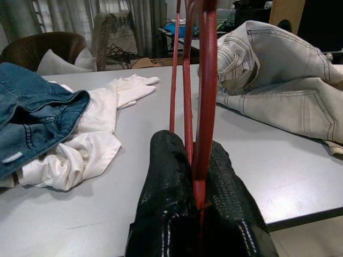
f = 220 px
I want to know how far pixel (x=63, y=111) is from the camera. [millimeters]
Depth: 387mm.
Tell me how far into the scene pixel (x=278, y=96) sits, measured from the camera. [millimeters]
Its depth is about 426mm.
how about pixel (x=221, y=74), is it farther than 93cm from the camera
no
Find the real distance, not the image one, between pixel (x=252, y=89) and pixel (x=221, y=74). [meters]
Close to 0.143m.
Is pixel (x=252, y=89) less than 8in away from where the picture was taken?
no
